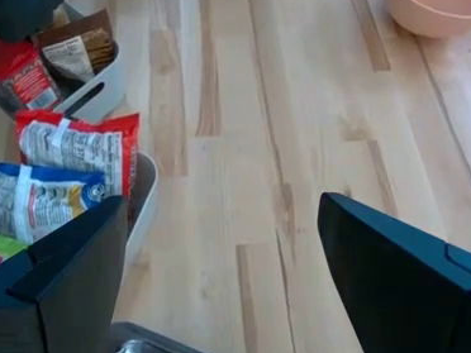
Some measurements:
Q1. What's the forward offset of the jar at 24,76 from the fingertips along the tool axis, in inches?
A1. 11.4in

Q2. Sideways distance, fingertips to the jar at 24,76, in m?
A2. left 0.169m

